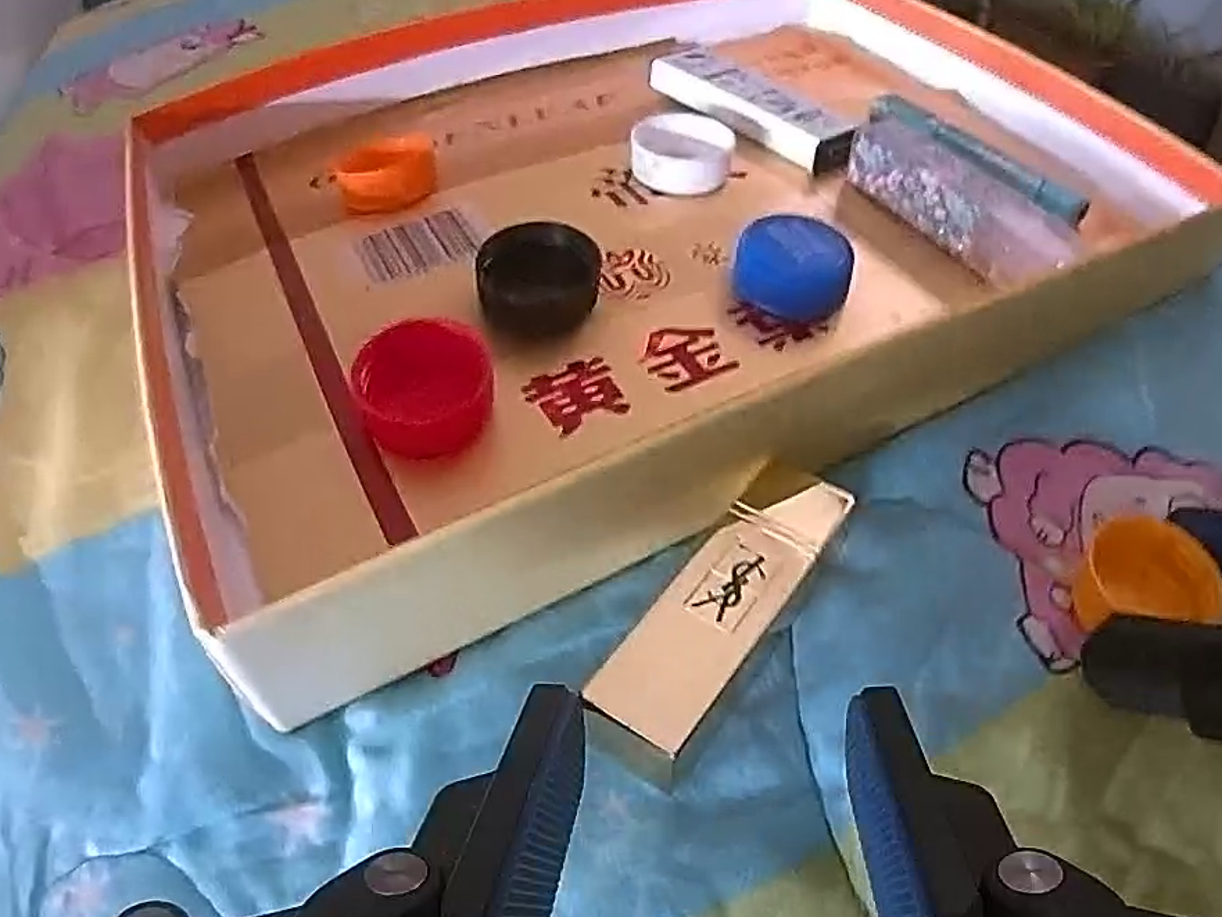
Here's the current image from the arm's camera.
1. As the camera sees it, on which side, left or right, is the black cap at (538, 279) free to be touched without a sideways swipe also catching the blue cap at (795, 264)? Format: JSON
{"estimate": "left"}
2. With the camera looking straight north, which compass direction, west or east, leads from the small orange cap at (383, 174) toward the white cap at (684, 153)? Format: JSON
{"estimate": "east"}
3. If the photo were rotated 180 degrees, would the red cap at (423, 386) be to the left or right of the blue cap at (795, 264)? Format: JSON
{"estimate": "right"}
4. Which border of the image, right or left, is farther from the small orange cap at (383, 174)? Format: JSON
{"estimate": "right"}
